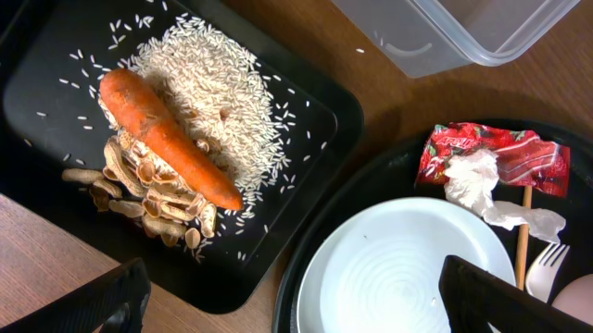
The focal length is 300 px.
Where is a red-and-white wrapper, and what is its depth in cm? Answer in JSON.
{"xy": [519, 159], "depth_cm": 25.5}
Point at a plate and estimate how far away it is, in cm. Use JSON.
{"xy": [407, 268], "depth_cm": 26.4}
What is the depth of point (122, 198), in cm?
23.7
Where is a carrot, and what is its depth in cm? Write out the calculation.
Location: (167, 139)
Edge pixels: (107, 73), (221, 206)
Span in the image = √((221 - 107)² + (206 - 73)²) = 175 px
True span ≈ 12.0 cm
Depth = focal length × true span / span in the image = 300 × 12.0 / 175 = 20.6 cm
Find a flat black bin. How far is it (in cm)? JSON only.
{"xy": [296, 139], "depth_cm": 24.7}
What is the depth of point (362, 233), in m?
0.255
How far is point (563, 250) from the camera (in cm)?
27.5
